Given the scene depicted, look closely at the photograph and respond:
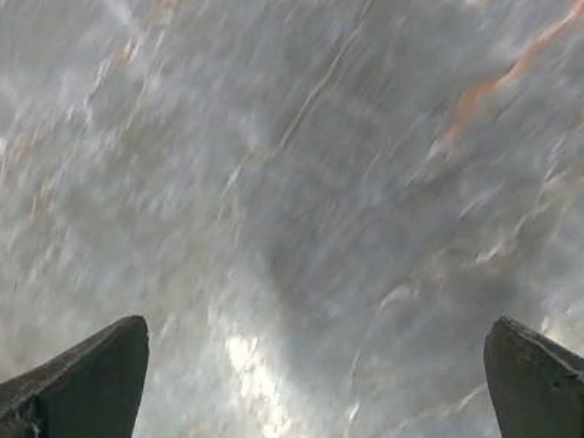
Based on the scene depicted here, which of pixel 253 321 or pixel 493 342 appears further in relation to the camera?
pixel 253 321

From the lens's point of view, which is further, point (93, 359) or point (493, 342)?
point (493, 342)

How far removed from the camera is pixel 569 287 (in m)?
0.184

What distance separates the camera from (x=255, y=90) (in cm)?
20.9

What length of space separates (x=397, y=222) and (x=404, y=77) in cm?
4.7

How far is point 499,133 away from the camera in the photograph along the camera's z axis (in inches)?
7.46

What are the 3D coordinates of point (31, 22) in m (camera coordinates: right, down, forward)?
(-0.096, -0.072, 0.229)

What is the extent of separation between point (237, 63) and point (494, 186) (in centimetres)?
9.6

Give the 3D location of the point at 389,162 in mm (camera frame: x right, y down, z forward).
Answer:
(32, -18, 198)

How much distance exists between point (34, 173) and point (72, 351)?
0.416ft

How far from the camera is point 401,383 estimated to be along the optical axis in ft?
0.643

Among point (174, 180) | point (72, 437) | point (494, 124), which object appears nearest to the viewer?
point (72, 437)

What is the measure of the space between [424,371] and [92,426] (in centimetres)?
11.6

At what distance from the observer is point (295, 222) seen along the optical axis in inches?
8.08

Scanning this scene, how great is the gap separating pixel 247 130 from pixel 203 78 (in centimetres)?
2.4

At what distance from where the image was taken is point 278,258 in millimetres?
206

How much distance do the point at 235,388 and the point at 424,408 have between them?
0.066m

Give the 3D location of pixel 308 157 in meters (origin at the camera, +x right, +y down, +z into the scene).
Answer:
(0.006, -0.020, 0.204)

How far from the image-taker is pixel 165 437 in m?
0.216

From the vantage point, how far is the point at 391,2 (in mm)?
198

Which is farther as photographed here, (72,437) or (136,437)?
(136,437)

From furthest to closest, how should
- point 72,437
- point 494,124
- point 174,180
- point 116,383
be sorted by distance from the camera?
1. point 174,180
2. point 494,124
3. point 116,383
4. point 72,437

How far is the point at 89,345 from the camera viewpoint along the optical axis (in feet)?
0.412
